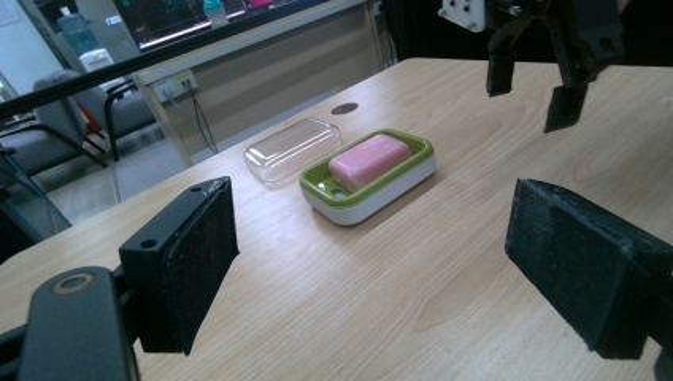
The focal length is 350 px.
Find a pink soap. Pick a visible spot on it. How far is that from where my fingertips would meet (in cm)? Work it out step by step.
Where the fingertips would meet: pixel (367, 196), depth: about 11.2 cm
Pink soap: pixel (372, 157), depth: about 35.6 cm
Ahead = object depth - fingertip depth = 35.6 - 11.2 = 24.4 cm
Right of the fingertips: about 2.7 cm
Down from the fingertips: about -3.6 cm
Total distance = sqrt(ahead^2 + right^2 + down^2) = sqrt(24.4^2 + 2.7^2 + (-3.6)^2) = 24.8 cm
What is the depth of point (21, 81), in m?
3.497
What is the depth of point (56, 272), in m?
0.424
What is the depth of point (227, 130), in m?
1.599
